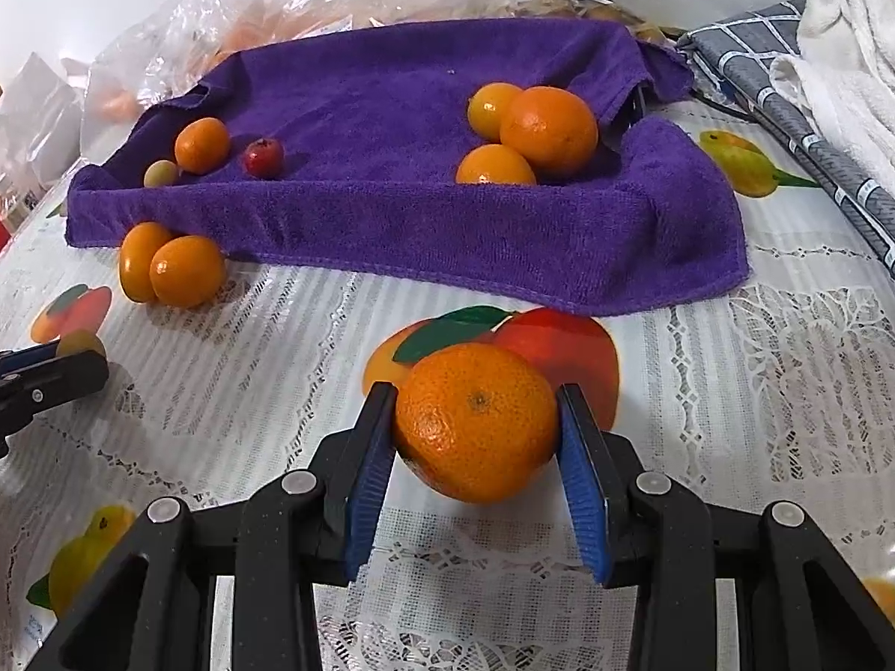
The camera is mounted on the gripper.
Query: From this view, does the orange seen at (x=476, y=416) appear narrower than 5.5 cm? Reply YES or NO.
Result: YES.
Query: Considering only the image's vertical axis, to reach the orange seen at (x=476, y=416), which way does the purple towel seen at (x=368, y=108) need to move?
Result: Down.
Query: With the orange seen at (x=476, y=416) as the destination, does the purple towel seen at (x=368, y=108) travel closer to the camera or farther from the camera?
Result: Closer.
